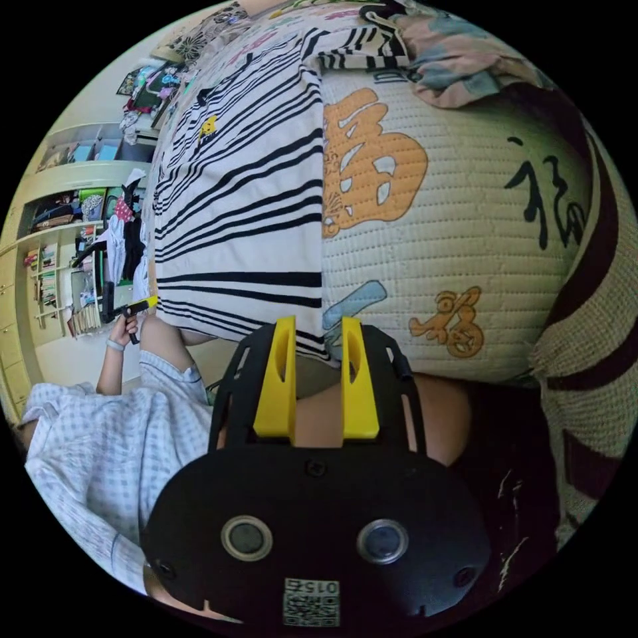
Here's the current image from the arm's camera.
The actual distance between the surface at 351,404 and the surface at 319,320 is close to 10.1 cm.
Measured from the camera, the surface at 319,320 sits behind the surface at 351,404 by 9.4 cm.
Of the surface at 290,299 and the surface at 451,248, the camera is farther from the surface at 290,299.
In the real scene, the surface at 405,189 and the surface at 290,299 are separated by 13.1 cm, point to point.
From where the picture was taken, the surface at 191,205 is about 23.6 cm away.
